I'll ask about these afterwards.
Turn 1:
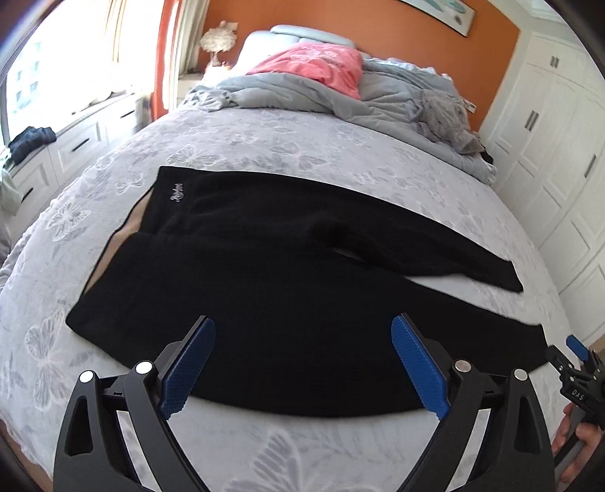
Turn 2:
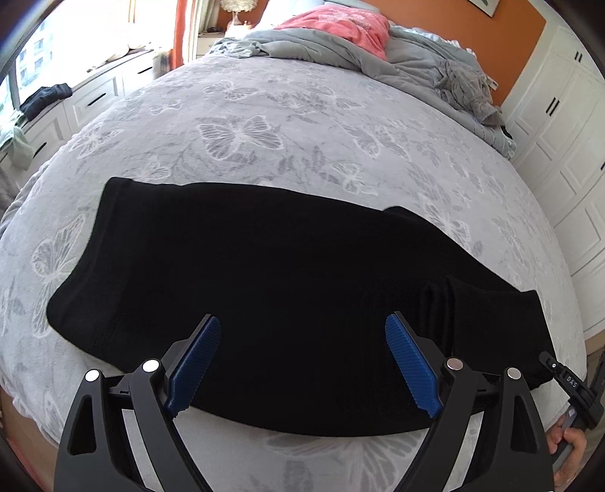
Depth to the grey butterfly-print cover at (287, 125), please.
34.4 cm
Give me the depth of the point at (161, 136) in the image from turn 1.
47.8 cm
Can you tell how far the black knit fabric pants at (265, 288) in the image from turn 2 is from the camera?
18.4 cm
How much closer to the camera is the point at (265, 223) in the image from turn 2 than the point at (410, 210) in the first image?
26.7 cm
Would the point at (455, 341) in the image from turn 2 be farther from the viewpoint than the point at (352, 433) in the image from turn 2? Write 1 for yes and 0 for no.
1
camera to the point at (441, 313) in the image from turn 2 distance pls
20.1 cm
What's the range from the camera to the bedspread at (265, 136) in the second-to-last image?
57.8 cm
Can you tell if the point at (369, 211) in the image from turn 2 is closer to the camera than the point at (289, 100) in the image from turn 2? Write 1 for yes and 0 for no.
1
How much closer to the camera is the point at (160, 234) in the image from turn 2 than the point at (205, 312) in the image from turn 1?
5.3 cm
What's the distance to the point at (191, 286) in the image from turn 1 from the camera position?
24.0 cm
